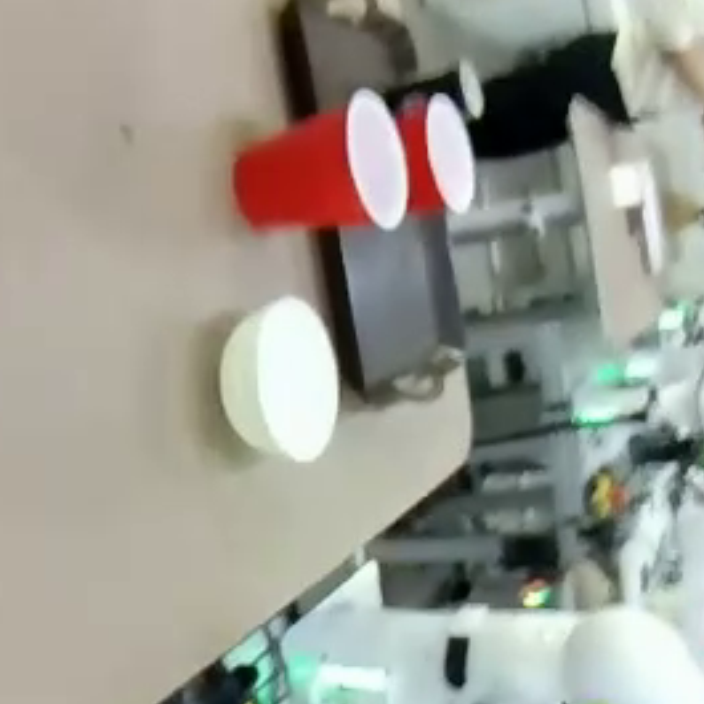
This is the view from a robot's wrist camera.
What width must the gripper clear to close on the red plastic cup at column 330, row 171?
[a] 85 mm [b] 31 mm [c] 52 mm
[a]

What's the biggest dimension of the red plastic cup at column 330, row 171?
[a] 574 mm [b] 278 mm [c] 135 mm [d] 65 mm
[c]

